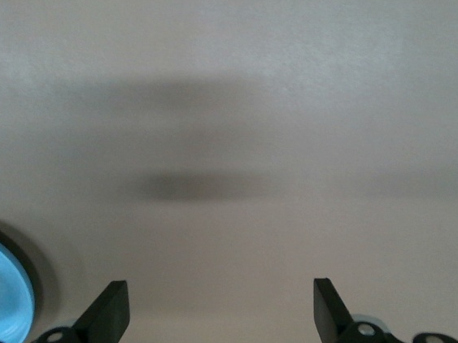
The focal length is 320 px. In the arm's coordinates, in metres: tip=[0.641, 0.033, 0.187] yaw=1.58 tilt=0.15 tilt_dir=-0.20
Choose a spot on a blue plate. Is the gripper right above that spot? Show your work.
Blue plate: at (6, 289)
Spot straight below the gripper: (236, 178)
Error right in the picture ≈ -0.284 m
Error up in the picture ≈ -0.141 m
Picture right, in the arm's axes = (cos(yaw), sin(yaw)) = (cos(1.58), sin(1.58)) = (-0.009, 1.000)
Picture up, in the arm's axes = (-sin(yaw), cos(yaw)) = (-1.000, -0.009)
Move = error right * picture right + error up * picture up = -0.284 * (-0.009, 1.000) + (-0.141) * (-1.000, -0.009) = (0.144, -0.283) m
Target = tip + move = (0.641, 0.033) + (0.144, -0.283) = (0.785, -0.250) m
Length of the move = sqrt(0.144^2 + (-0.283)^2) = 0.318 m
Lined up (within 0.02 m)? 0.318 >= 0.02, so no
